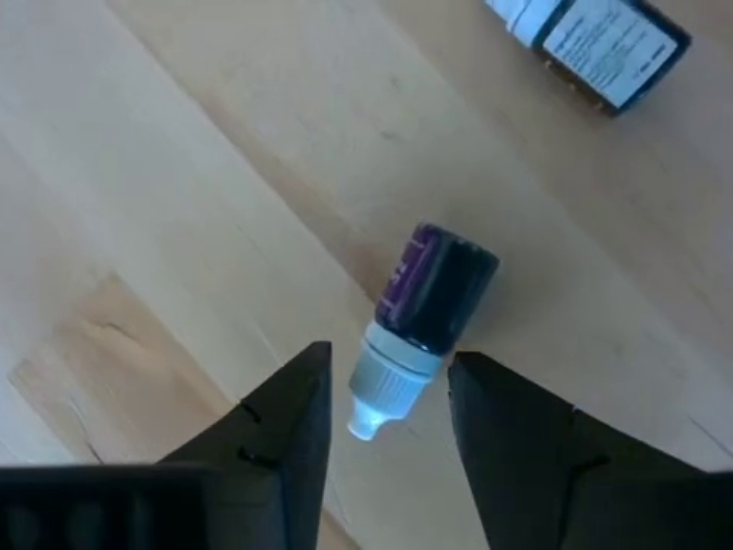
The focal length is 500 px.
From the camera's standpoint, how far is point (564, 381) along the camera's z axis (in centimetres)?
12.6

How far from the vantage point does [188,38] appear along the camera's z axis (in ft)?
0.42

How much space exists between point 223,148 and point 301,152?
0.067 ft

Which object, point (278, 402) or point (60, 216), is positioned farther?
point (60, 216)

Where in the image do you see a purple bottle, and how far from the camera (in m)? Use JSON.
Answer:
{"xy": [425, 312], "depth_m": 0.109}

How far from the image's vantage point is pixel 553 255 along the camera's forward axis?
125 mm

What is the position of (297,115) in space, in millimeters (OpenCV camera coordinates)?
(-18, -41, 127)

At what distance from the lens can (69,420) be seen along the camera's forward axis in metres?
0.13

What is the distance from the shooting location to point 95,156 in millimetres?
129

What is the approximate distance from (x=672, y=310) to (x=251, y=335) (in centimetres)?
10.7

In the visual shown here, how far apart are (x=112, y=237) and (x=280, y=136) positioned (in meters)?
0.05

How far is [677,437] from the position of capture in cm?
12.5

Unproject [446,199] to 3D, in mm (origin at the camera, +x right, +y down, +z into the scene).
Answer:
(20, -19, 126)

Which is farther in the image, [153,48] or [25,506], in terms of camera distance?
[153,48]

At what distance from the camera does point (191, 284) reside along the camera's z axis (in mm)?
129

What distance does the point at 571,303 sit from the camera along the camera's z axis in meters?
0.12

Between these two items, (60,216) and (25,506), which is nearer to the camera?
(25,506)

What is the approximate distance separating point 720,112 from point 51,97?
0.563 feet
